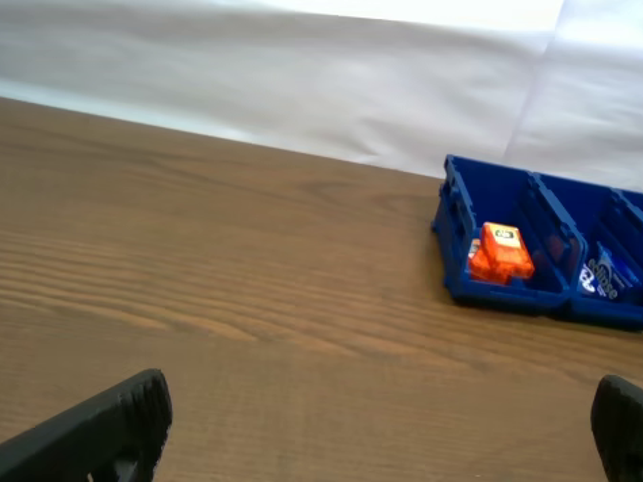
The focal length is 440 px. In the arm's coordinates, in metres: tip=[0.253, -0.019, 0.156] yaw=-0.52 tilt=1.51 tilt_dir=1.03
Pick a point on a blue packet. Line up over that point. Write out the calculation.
Blue packet: at (612, 283)
Going straight down, the gripper lands: below the picture
Error right in the picture ≈ 0.255 m
Error up in the picture ≈ 0.300 m
Picture right, in the arm's axes = (cos(yaw), sin(yaw)) = (cos(-0.52), sin(-0.52)) = (0.868, -0.497)
Picture up, in the arm's axes = (-sin(yaw), cos(yaw)) = (0.497, 0.868)
Move = error right · picture right + error up · picture up = 0.255 · (0.868, -0.497) + 0.300 · (0.497, 0.868) = (0.370, 0.134) m
New position = tip + move = (0.253, -0.019) + (0.370, 0.134) = (0.623, 0.115) m
Distance to move = √(0.370² + 0.134²) = 0.394 m
Lined up before moving (within 0.02 m)? 0.394 ≥ 0.02, so no
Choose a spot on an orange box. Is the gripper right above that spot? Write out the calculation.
Orange box: at (504, 245)
Going straight down, the gripper lands: below the picture
Error right in the picture ≈ 0.133 m
Error up in the picture ≈ 0.295 m
Picture right, in the arm's axes = (cos(yaw), sin(yaw)) = (cos(-0.52), sin(-0.52)) = (0.868, -0.497)
Picture up, in the arm's axes = (-sin(yaw), cos(yaw)) = (0.497, 0.868)
Move = error right · picture right + error up · picture up = 0.133 · (0.868, -0.497) + 0.295 · (0.497, 0.868) = (0.262, 0.190) m
New position = tip + move = (0.253, -0.019) + (0.262, 0.190) = (0.515, 0.171) m
Distance to move = √(0.262² + 0.190²) = 0.324 m
Lined up (within 0.02 m)? 0.324 ≥ 0.02, so no
